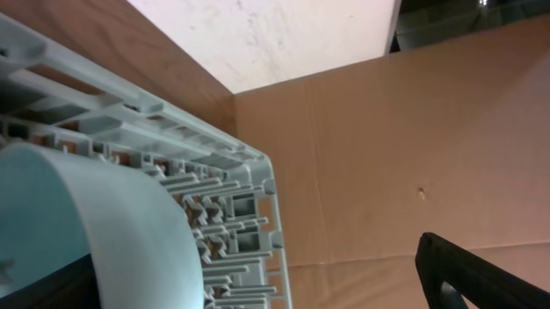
Quick sanity check: point x=86, y=111 more than 50 cm out from the camera?
Answer:
No.
Which one's nearer, point x=259, y=100 or point x=483, y=278?
Answer:
Point x=483, y=278.
What's the camera depth reading for point x=346, y=80?
Answer:
About 62.7 cm.
What's the z-distance of point x=239, y=169 from the camera?
Answer:
About 51.8 cm.
Please report the distance between the lens and point x=101, y=287.
Answer:
About 7.3 cm.
Is point x=314, y=49 less than 36 cm away from where the picture was taken?
Answer:
No.
How far is it from point x=101, y=287 over to point x=346, y=80?
Answer:
About 62.2 cm.
